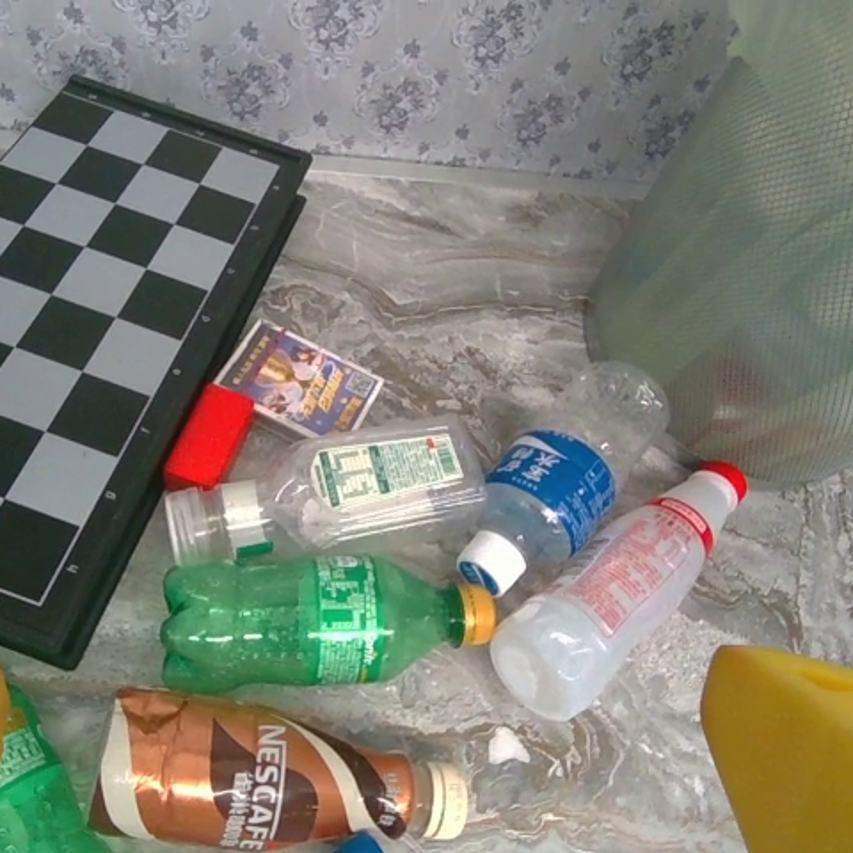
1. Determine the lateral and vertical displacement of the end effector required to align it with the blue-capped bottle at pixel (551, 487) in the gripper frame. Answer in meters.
To center the blue-capped bottle at pixel (551, 487) on the tool axis, the gripper moves 0.105 m right and 0.112 m down.
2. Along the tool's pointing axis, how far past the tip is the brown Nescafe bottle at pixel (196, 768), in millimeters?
121 mm or so.
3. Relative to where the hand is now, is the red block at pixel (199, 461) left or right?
Looks like left.
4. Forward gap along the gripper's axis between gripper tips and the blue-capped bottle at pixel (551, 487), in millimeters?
Estimated 245 mm.
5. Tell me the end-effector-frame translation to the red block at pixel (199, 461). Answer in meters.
The fingertips will meet the red block at pixel (199, 461) after a gripper-frame move of 0.080 m left, 0.106 m down and 0.260 m forward.
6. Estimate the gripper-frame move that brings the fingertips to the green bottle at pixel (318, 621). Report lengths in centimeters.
Measured from the fingertips in the gripper frame, the green bottle at pixel (318, 621) lies 1.3 cm left, 14.1 cm down and 17.6 cm forward.
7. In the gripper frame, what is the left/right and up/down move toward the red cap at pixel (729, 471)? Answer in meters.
The sideways and vertical offset from the gripper's axis to the red cap at pixel (729, 471) is 0.234 m right and 0.136 m down.
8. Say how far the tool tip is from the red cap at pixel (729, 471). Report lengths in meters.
Around 0.409 m to the red cap at pixel (729, 471).
